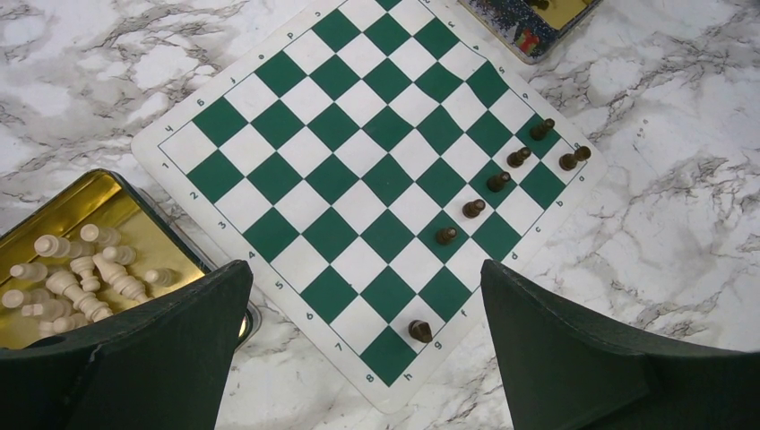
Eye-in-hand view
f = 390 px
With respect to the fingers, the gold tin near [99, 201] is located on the left.
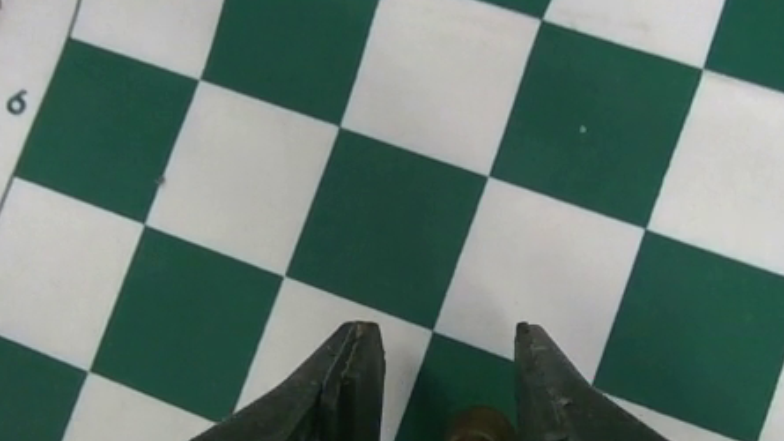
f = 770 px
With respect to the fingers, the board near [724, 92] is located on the right.
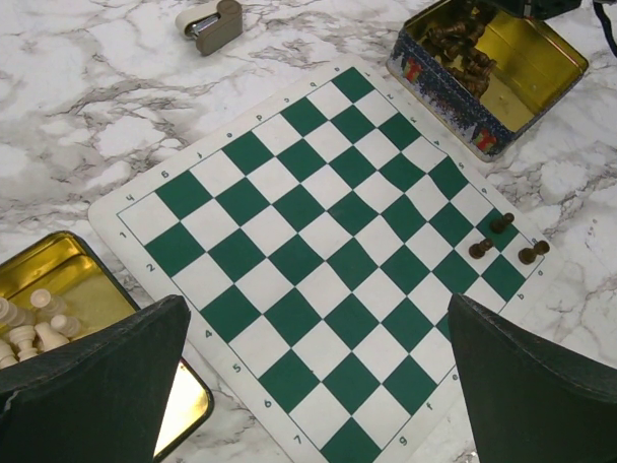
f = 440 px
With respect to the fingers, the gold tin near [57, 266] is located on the left.
